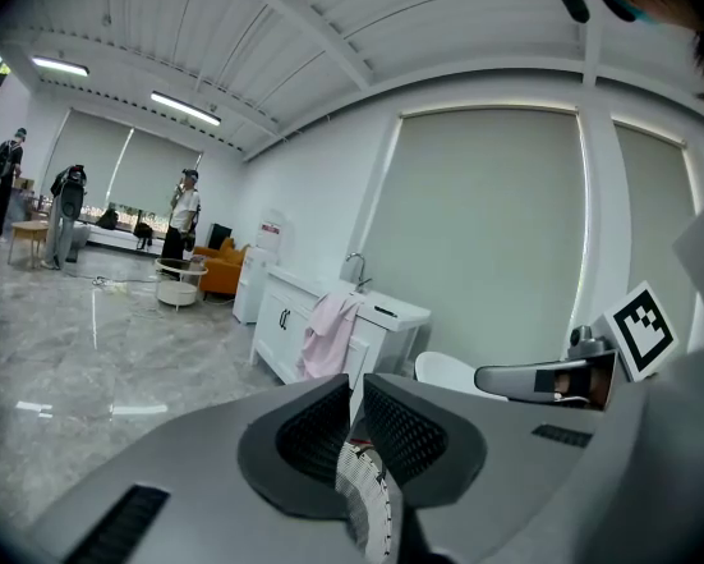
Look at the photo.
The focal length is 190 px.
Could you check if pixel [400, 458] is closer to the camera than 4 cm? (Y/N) N
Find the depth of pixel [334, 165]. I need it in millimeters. Close to 1833 mm.
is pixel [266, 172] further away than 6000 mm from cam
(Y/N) N
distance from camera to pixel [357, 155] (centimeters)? The camera is 164.5 cm from pixel [357, 155].
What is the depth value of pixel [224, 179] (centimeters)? Somewhere near 367.5 cm.
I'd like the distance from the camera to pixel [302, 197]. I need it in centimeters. It's roughly 208.5 cm from the lens.
